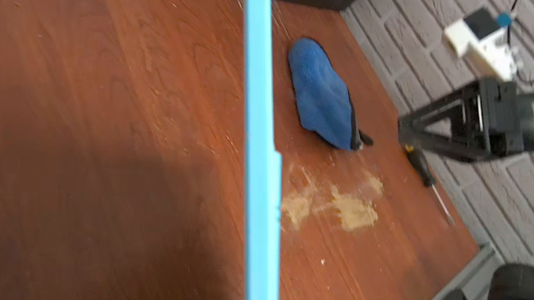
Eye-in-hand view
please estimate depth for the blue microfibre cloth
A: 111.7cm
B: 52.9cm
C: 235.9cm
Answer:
B: 52.9cm
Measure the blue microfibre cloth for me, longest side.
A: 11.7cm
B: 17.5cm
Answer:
B: 17.5cm
